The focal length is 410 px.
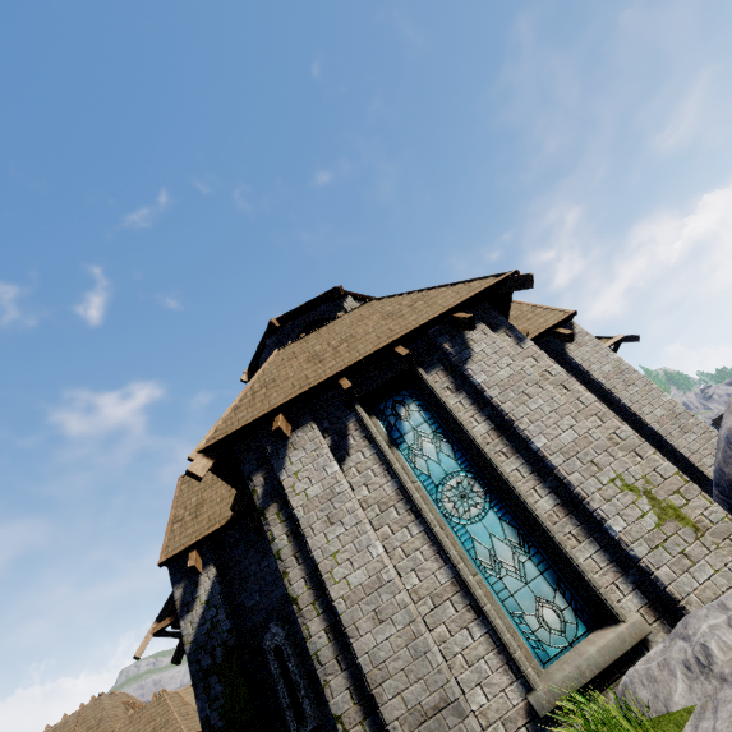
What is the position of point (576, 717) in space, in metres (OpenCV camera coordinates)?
(2.29, 3.82, 4.51)

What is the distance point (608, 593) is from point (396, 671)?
9.77 feet

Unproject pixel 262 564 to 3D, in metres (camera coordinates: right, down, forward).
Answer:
(-2.36, 4.52, 9.43)

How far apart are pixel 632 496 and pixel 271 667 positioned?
7.39 m

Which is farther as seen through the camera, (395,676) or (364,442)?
(364,442)

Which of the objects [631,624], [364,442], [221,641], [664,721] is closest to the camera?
[664,721]

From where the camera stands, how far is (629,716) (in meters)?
4.27

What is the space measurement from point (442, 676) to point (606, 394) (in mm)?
7733

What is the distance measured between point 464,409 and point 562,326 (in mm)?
5676

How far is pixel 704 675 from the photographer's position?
4101 mm

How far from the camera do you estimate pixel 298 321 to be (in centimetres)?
1464

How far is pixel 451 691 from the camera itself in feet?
16.6

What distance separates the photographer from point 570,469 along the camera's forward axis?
6.25 meters

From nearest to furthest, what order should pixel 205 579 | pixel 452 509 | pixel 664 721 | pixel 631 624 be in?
pixel 664 721
pixel 631 624
pixel 452 509
pixel 205 579

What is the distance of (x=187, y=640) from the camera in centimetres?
865

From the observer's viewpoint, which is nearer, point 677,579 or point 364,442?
point 677,579

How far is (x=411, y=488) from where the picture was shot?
21.8 feet

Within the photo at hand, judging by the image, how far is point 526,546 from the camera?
614 cm

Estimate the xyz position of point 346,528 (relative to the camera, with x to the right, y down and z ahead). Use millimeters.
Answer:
(-298, 2516, 6380)

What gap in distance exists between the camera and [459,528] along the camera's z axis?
6.45 meters

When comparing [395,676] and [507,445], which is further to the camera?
[507,445]

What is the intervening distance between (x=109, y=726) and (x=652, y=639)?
124 feet

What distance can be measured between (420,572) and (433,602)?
40cm
